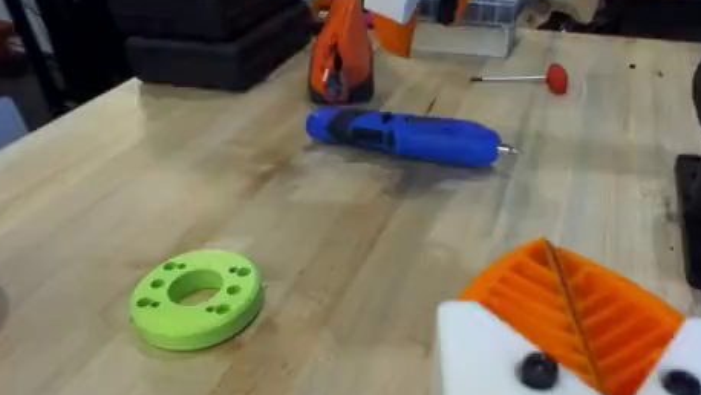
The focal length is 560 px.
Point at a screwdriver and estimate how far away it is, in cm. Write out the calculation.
Position in the image: (444, 141)
Edges: (306, 125), (514, 149)
Apparent size = √((514 - 306)² + (149 - 125)²) = 209 px
True size ≈ 22.0 cm
Distance = focal length · true size / apparent size = 560 · 22.0 / 209 = 58.9 cm
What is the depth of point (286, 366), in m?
0.364
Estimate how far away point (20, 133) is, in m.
1.350
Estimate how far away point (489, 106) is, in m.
0.681
